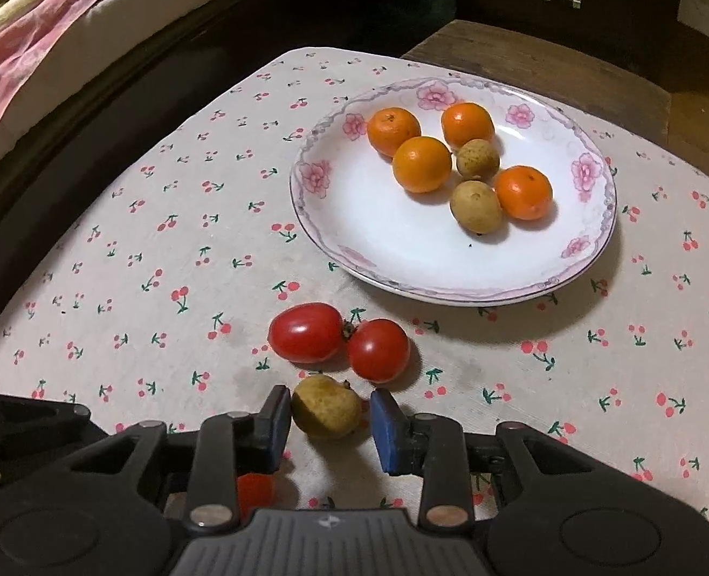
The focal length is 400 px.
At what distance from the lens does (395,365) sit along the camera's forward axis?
0.174 meters

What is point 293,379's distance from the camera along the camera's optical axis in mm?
196

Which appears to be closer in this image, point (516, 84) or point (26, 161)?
point (26, 161)

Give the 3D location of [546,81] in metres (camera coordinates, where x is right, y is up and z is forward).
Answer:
(0.187, 0.199, 0.320)

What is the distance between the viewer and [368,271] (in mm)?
182

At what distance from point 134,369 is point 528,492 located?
222mm

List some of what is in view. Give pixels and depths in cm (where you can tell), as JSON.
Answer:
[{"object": "yellow-brown fruit", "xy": [325, 405], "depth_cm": 14.5}, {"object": "plate", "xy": [378, 264]}]

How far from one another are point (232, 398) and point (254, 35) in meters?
0.435

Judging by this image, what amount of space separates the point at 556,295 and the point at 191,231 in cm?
23.3

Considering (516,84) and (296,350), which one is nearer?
(296,350)

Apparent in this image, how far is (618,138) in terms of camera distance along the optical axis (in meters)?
0.240

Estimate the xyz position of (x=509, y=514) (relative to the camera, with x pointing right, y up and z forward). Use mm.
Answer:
(26, -36, 55)

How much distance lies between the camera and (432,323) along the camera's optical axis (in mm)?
200

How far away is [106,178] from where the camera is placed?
0.327m

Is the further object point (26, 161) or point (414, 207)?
point (26, 161)

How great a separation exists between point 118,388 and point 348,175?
0.194m

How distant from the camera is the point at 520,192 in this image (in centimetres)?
20.0

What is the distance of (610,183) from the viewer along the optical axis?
0.615 feet
